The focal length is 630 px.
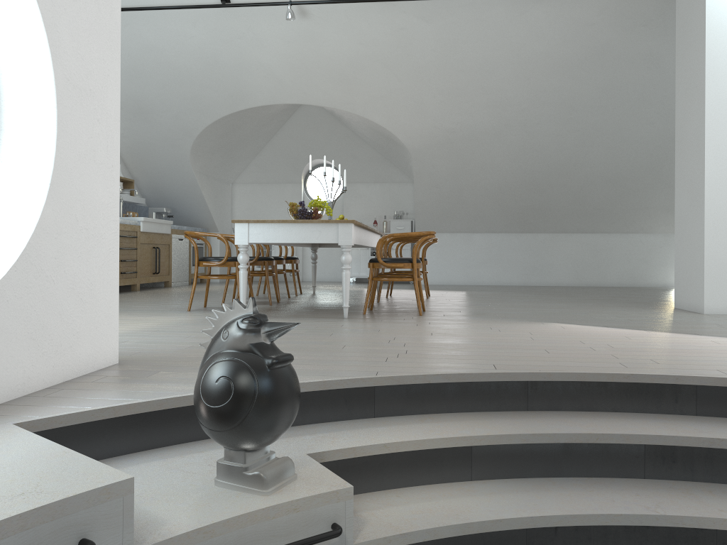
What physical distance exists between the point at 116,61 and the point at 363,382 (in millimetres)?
1868

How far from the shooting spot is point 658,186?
9.73 metres

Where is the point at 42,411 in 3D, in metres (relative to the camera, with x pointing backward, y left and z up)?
(-2.06, 1.05, -0.52)

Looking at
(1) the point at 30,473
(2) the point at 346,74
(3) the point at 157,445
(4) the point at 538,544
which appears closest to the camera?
(1) the point at 30,473

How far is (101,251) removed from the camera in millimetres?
2817

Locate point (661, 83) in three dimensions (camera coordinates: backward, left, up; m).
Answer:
(-8.21, -3.89, 2.22)

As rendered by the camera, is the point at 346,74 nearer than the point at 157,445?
No

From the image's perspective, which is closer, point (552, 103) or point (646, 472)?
point (646, 472)

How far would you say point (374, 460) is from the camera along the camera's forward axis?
230 centimetres

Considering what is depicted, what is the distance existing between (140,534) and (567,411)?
1925 millimetres

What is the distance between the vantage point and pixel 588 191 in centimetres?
992

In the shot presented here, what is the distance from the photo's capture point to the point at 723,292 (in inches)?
224

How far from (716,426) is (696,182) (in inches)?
157

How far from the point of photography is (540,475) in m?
2.45

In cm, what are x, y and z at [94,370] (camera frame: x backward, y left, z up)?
(-276, 118, -51)

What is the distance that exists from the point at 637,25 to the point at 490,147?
2.54m

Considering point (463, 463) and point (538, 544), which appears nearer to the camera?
point (538, 544)

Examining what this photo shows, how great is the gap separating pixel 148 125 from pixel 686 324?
25.4 feet

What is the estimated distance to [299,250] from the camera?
12.0m

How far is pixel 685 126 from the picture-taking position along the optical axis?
616 cm

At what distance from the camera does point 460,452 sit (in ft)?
7.89

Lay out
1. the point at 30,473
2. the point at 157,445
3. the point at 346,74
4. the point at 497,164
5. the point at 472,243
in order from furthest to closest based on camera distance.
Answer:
the point at 472,243 > the point at 497,164 > the point at 346,74 > the point at 157,445 > the point at 30,473

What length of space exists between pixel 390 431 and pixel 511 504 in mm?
530
